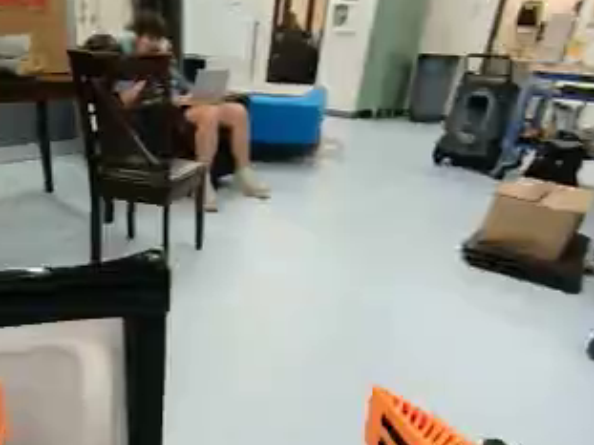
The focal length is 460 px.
(1) Range to the spot at (x=29, y=167) (metres)?
Solution: 3.32 meters.
(2) please estimate depth for the spot at (x=304, y=226)
I need it in metres.
Solution: 2.82 meters.
(3) How far from the camera would you say the spot at (x=264, y=214) is (metres)?
Solution: 2.93 meters.
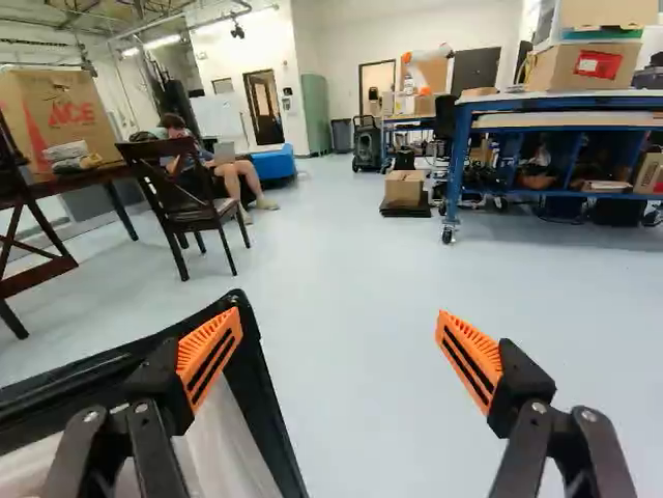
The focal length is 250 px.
(4) Range to the spot at (x=139, y=92) (metres)?
Solution: 6.87 meters.
(5) please estimate depth for the wooden chair at (x=193, y=217)
I need it in metres.
Solution: 1.55 meters.
(6) How far from the camera would you say the blue workbench at (x=559, y=125) is (metres)?
Solution: 1.45 meters.
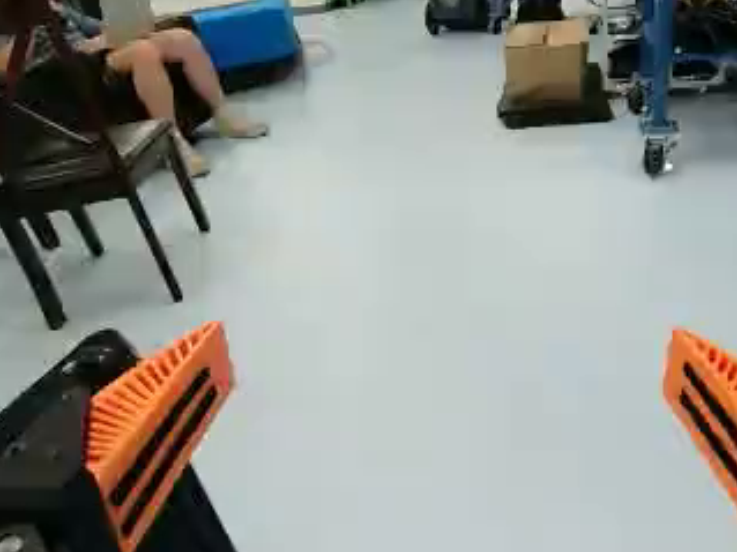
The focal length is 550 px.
(7) Range to the spot at (x=518, y=465) (metres)?
Solution: 1.04 meters.
(8) please estimate depth for the spot at (x=68, y=282)
I need it in metres.
Solution: 2.02 meters.
(9) How far from the camera would you say the spot at (x=248, y=174) is (metres)?
Solution: 2.56 meters.
